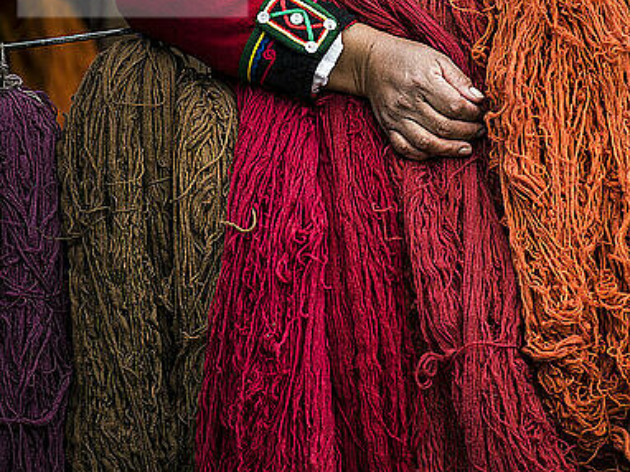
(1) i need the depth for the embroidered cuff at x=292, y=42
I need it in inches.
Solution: The camera is 57.6 inches from the embroidered cuff at x=292, y=42.
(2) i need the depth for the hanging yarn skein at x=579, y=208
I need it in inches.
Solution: The camera is 54.4 inches from the hanging yarn skein at x=579, y=208.
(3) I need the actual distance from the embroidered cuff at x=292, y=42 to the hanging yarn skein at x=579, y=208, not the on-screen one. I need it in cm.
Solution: It's about 31.1 centimeters.
